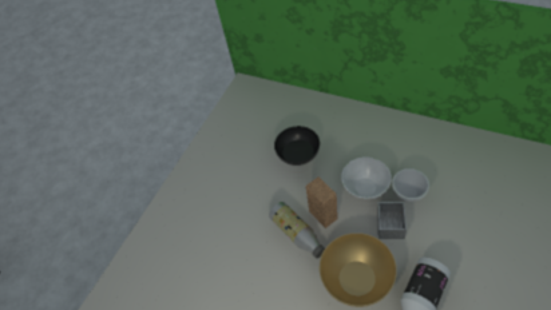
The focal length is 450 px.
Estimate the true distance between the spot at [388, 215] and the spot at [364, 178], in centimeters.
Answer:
12
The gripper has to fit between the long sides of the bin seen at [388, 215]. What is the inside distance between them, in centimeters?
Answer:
5
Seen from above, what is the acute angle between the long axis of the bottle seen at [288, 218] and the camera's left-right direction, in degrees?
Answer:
51
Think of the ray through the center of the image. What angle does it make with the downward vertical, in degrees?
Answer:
37
